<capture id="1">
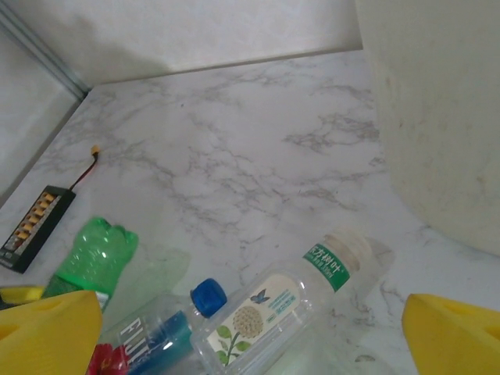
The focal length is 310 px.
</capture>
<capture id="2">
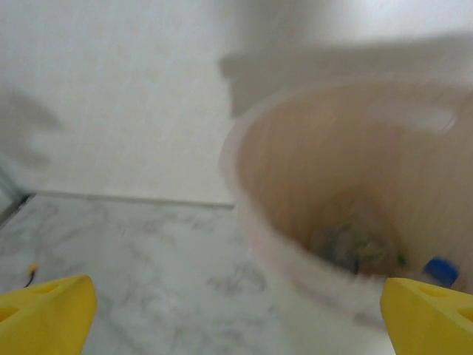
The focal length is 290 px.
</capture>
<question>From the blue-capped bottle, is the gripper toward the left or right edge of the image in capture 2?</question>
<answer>left</answer>
